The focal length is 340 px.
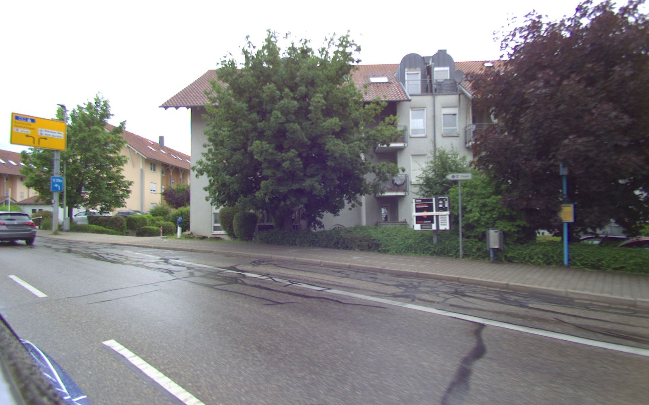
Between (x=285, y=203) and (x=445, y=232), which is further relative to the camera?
(x=285, y=203)

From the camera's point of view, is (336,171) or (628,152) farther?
(336,171)

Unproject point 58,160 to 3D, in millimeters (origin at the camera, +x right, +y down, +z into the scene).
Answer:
(-19646, -3004, 25365)

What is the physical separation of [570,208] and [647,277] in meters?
2.07

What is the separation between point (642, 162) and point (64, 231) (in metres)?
31.9

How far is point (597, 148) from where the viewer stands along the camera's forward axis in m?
7.56

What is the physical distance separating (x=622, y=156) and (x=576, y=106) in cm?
146

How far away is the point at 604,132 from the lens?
25.6ft

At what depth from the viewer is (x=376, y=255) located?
11274 millimetres

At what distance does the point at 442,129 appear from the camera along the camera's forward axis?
65.5 ft

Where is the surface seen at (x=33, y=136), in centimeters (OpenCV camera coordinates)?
(-1712, -378, 2021)

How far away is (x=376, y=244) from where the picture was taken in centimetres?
1206

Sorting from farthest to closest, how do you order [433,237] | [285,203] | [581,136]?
[285,203] > [433,237] > [581,136]

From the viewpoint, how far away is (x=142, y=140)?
5337cm

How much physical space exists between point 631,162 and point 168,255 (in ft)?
44.6

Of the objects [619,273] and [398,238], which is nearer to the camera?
[619,273]

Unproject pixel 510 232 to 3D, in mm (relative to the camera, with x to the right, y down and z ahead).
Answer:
(5485, 857, 9657)

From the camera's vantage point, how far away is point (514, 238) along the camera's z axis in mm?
9679

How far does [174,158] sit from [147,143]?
541 cm

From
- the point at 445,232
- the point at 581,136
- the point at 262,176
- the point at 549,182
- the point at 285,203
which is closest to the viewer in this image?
the point at 581,136

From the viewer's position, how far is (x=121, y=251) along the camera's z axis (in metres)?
12.8

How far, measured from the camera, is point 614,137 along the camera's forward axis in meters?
7.55

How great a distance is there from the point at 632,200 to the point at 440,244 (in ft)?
16.0
